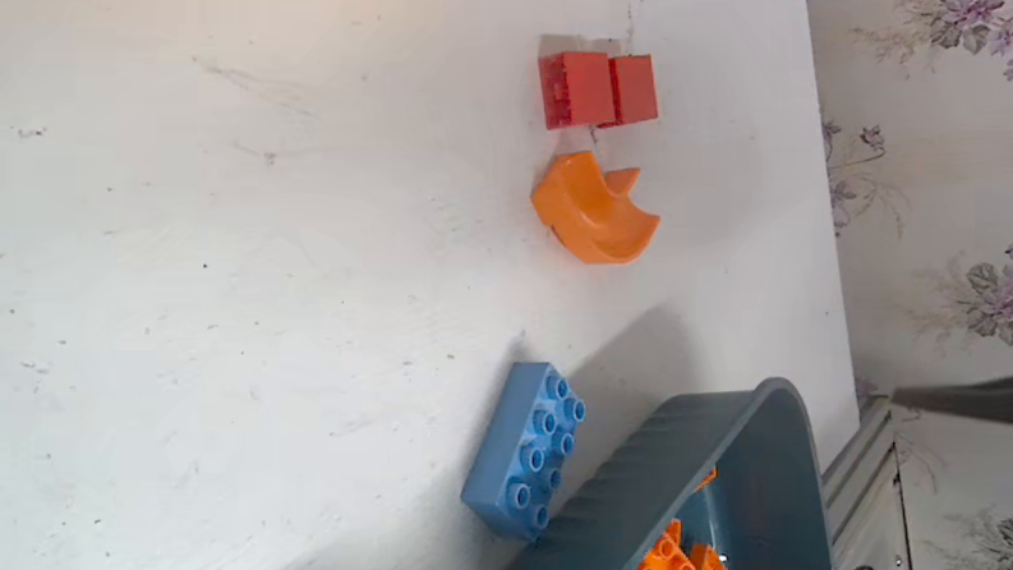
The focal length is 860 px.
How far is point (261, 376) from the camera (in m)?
0.278
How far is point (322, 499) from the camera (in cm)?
29.5
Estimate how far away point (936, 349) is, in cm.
78.6
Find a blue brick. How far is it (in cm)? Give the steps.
Pixel: (530, 440)
Opposite edges: (495, 530), (558, 373)
Size in the image = sqrt((558 - 495)^2 + (530 - 373)^2) = 169 px
True size: about 6.5 cm
Distance from the camera = focal length * true size / size in the image = 860 * 6.5 / 169 = 33.1 cm
